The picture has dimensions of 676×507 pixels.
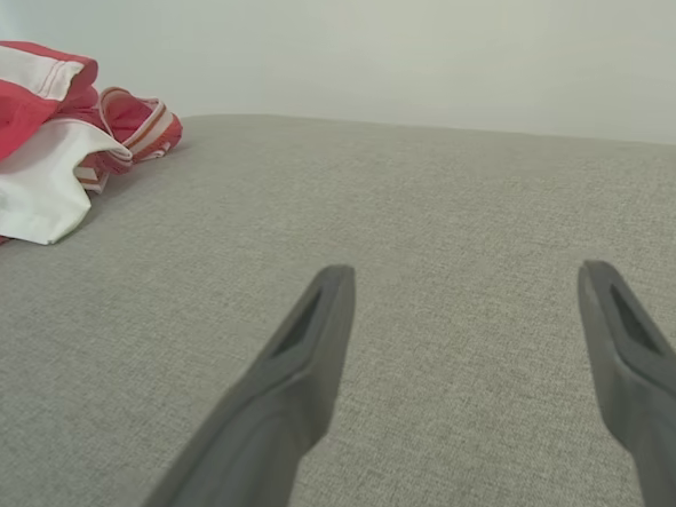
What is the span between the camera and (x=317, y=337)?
3.71 inches

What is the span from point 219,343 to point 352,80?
1.644 ft

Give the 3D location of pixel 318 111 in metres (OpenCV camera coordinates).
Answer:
(-0.022, -0.185, 0.760)

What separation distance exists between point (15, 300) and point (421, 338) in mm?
249

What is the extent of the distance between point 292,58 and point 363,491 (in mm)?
646

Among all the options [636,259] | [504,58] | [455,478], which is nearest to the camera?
[455,478]

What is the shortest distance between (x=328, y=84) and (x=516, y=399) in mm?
598

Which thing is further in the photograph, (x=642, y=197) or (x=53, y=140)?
(x=53, y=140)

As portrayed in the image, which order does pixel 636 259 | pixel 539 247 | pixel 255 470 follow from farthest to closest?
pixel 539 247 → pixel 636 259 → pixel 255 470

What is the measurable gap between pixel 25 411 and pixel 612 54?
51.1 centimetres

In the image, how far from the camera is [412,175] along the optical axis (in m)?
0.373

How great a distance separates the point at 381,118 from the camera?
27.53 inches

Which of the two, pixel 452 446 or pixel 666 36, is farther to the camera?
pixel 666 36

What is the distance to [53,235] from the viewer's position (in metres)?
0.414

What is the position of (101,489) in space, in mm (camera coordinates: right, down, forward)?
(-85, 87, 230)

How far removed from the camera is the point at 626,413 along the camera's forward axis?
0.246ft

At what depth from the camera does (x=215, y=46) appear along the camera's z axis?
2.684ft

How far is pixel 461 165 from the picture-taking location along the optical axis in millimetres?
376

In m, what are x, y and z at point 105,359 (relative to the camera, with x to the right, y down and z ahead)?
(-0.104, 0.049, 0.291)

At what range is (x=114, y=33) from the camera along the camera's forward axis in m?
0.941

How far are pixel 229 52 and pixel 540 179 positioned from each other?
58.6cm

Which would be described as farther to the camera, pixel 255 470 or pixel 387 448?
pixel 387 448

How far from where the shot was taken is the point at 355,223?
329 mm
